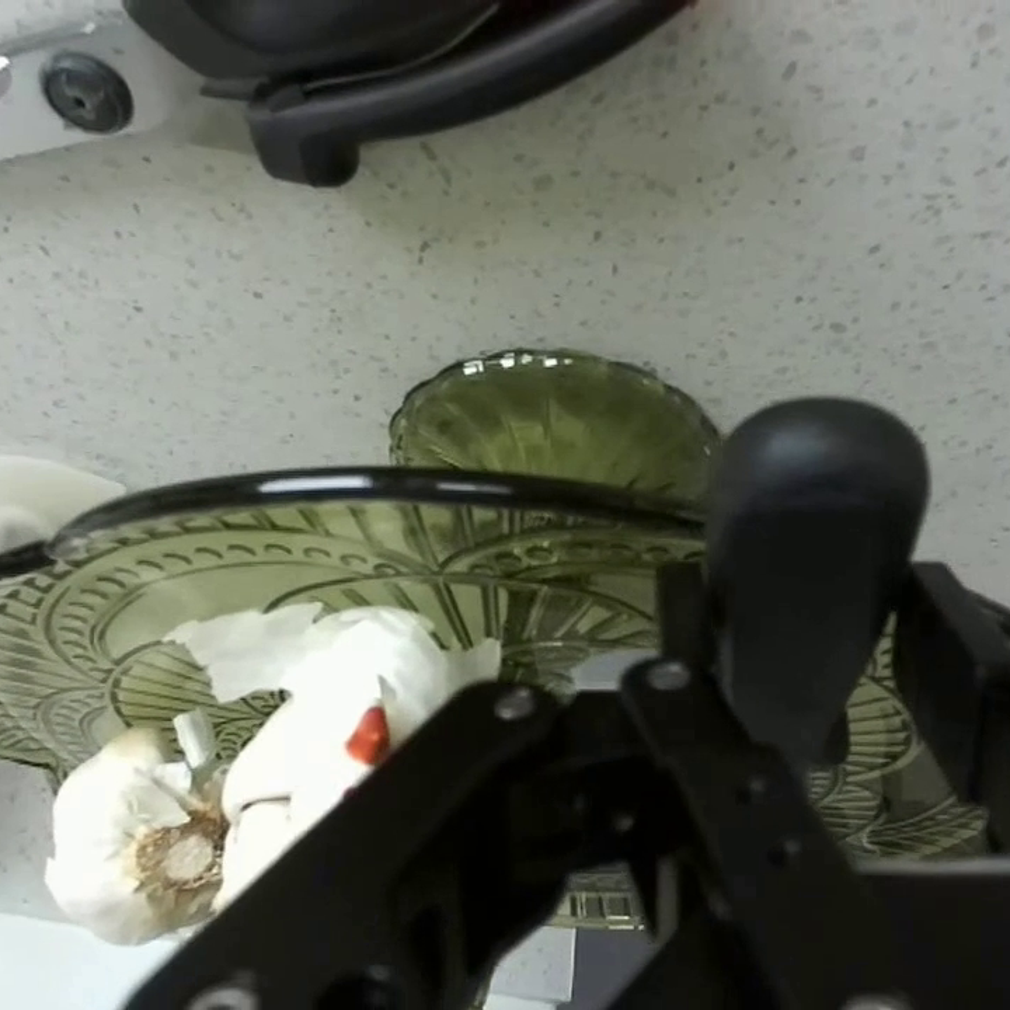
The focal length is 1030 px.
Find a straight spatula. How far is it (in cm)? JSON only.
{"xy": [819, 486], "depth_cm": 13.3}
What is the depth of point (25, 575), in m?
0.201
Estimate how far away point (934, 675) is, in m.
0.145
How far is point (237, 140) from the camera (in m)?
0.248
